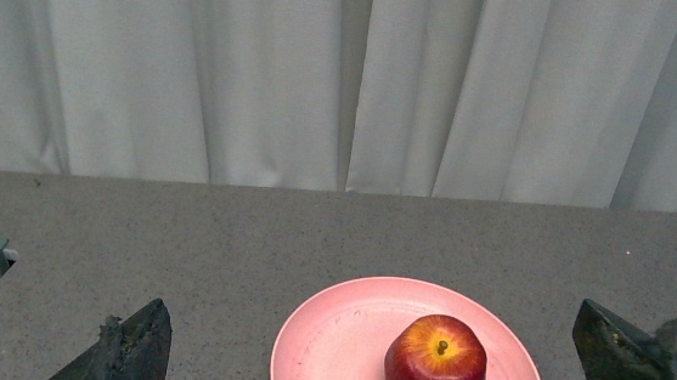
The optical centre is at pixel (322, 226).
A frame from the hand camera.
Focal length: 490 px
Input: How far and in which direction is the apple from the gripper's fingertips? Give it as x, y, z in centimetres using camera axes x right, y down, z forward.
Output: (7.3, 8.5, 25.5)
